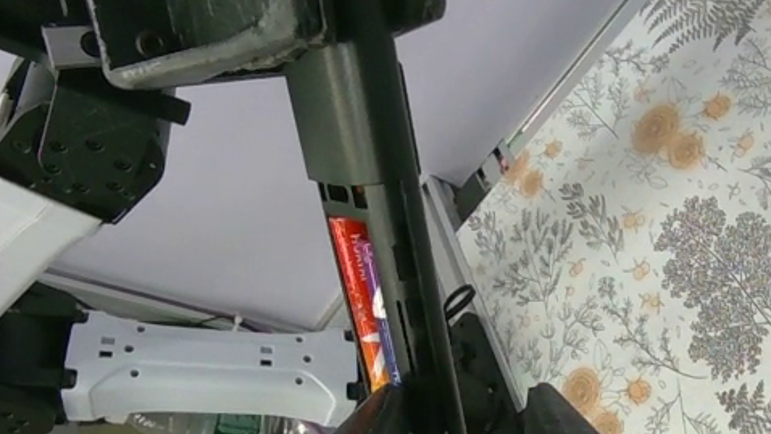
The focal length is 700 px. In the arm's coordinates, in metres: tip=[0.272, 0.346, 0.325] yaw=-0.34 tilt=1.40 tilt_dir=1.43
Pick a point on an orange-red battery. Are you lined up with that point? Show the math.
Orange-red battery: pixel (357, 287)
Going straight down, the gripper lands at: (467, 393)
Offset right in the image: about -0.004 m
Offset up in the image: about 0.019 m
Image right, in the arm's axes = (cos(yaw), sin(yaw)) = (cos(-0.34), sin(-0.34)) = (0.943, -0.333)
Image up, in the arm's axes = (-sin(yaw), cos(yaw)) = (0.333, 0.943)
Move = offset right * image right + offset up * image up = -0.004 * (0.943, -0.333) + 0.019 * (0.333, 0.943) = (0.003, 0.019) m
Goal = tip + move = (0.272, 0.346) + (0.003, 0.019) = (0.275, 0.365) m
Length of the move = sqrt(0.003^2 + 0.019^2) = 0.019 m
Lined up (within 0.02 m)? 0.019 < 0.02, so yes
